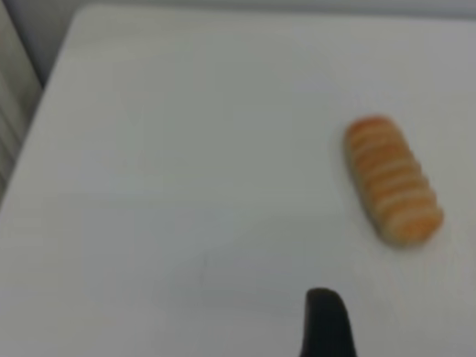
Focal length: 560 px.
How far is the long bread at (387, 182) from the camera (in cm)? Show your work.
Real size ≈ 6.5 cm
Edges: (360, 197), (420, 165)
Apparent size = √((420 − 360)² + (197 − 165)²) = 68 px
Depth = focal length × real size / apparent size = 560 × 6.5 / 68 = 53.5 cm
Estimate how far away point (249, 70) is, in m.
0.681
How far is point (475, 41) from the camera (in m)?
0.703
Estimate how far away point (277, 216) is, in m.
0.563
